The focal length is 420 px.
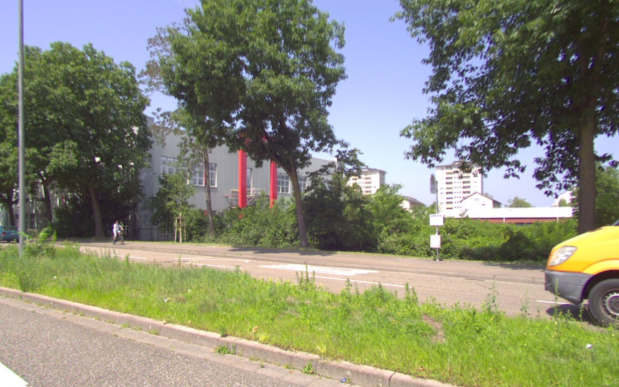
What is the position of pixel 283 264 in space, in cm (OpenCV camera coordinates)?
(-112, 288, 1732)

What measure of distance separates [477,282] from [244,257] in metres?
10.5

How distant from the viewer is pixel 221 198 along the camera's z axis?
54.6 m

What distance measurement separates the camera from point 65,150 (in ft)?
98.2

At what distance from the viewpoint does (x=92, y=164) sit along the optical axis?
1348 inches

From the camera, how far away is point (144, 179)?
4540 cm

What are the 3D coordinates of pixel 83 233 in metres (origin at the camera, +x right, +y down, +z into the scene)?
(-22.62, 3.92, 39.91)

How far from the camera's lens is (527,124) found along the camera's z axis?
1725 cm

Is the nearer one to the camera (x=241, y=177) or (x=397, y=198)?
(x=397, y=198)

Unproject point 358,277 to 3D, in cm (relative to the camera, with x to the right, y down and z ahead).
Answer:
(142, 238, 1217)

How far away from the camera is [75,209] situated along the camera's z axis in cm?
4019

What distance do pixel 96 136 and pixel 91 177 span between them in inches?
151

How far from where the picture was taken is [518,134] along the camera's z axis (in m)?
16.2

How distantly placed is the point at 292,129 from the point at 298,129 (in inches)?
29.5

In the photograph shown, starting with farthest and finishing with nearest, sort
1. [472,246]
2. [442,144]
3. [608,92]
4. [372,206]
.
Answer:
1. [372,206]
2. [472,246]
3. [442,144]
4. [608,92]

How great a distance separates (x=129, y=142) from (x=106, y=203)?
7.10 meters

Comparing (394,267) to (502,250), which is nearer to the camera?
(394,267)

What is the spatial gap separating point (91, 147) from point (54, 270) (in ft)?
88.4

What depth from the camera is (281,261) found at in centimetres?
1762

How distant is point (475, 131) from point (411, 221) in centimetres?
1460

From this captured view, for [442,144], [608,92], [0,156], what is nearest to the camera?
[608,92]

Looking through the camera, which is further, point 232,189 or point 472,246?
point 232,189

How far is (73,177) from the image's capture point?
36.7 metres
